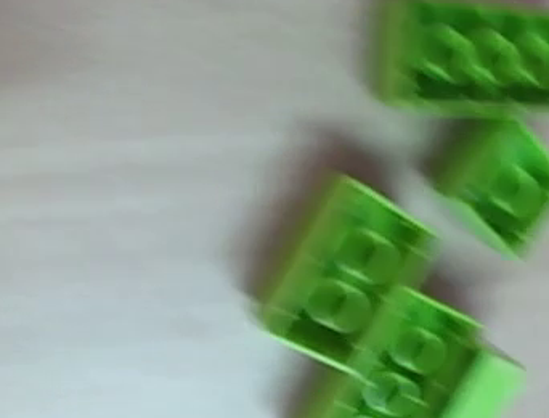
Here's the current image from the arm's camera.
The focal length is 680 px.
| deeper object, the surface at (x=535, y=290) vs the surface at (x=248, y=142) | surface at (x=535, y=290) |
| the surface at (x=8, y=95) to the surface at (x=519, y=105) straight line (cm) | 14.3 |
| distance from camera to the surface at (x=320, y=307) (cm) | 18.6 |
| the surface at (x=519, y=105) depth estimate (cm) | 18.6 |
| true distance the surface at (x=520, y=134) to the surface at (x=453, y=153) (cm) | 2.4 |
| the surface at (x=520, y=134) depth estimate (cm) | 18.9 |
| distance from the surface at (x=535, y=290) to the surface at (x=248, y=142) (cm) | 12.1 |
